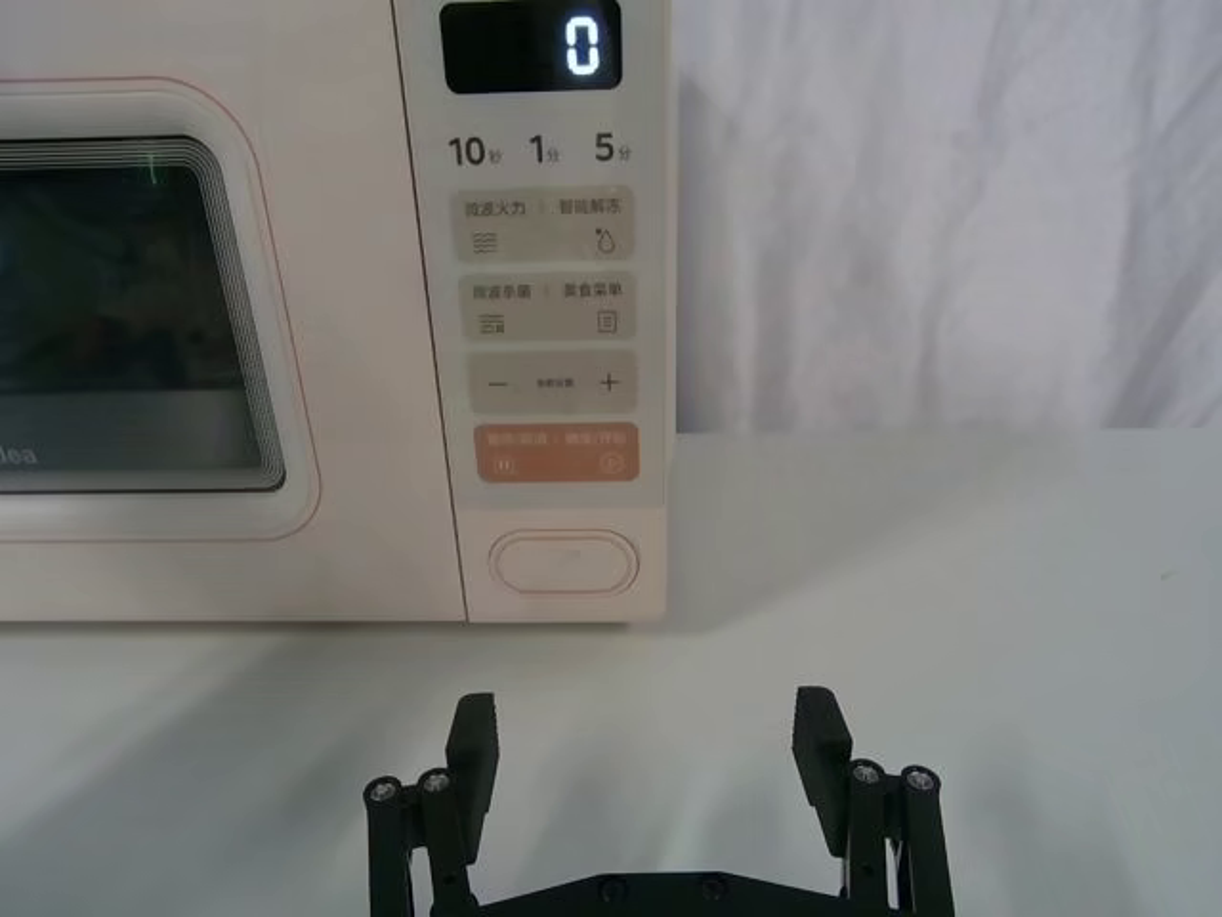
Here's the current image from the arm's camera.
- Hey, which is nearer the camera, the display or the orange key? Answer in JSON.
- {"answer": "display"}
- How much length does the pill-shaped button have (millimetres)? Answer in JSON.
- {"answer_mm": 58}
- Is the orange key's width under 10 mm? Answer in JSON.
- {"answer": false}
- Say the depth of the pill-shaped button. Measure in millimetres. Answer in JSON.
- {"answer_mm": 294}
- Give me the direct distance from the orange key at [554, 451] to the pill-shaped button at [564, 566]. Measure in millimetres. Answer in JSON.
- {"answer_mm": 49}
